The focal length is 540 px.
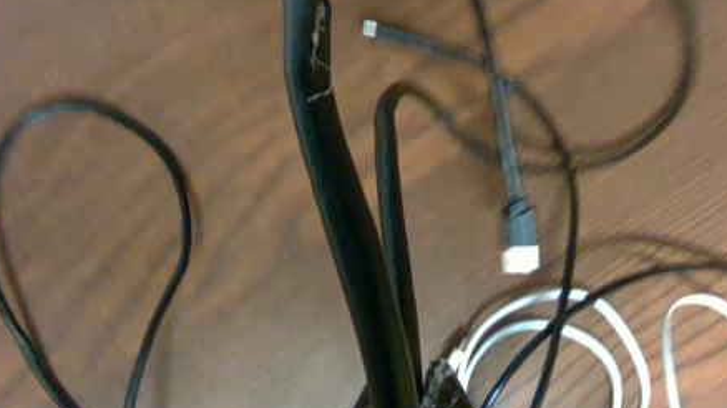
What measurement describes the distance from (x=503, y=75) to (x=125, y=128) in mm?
196

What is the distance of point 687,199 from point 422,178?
0.143 metres

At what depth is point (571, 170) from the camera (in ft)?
0.911

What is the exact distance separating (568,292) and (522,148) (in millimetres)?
80

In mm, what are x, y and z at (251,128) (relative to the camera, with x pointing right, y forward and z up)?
(-57, 281, 38)

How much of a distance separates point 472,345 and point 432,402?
0.209m

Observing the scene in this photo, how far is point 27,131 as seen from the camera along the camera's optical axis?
0.282m

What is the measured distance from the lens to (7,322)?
0.278 m

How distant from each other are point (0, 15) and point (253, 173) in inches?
5.89

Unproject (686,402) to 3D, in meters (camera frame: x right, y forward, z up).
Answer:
(0.173, 0.272, -0.106)

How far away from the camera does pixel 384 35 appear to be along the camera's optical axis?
11.02 inches

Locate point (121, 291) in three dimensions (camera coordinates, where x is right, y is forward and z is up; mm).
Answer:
(-122, 278, -44)

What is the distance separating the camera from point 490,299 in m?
0.276

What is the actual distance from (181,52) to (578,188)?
8.53 inches

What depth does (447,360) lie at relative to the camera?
0.887 feet

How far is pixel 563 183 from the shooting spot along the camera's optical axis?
0.911ft

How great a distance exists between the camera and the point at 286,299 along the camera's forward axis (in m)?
0.277

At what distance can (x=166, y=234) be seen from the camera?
279mm
